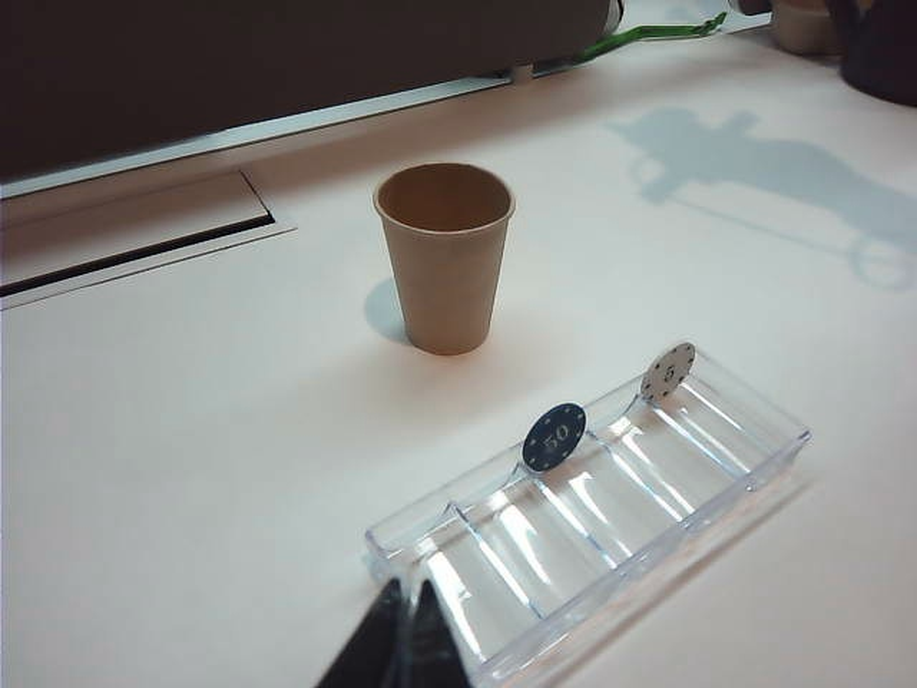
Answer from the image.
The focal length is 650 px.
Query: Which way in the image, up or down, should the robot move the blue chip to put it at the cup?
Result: Up.
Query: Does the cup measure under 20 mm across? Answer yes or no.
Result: No.
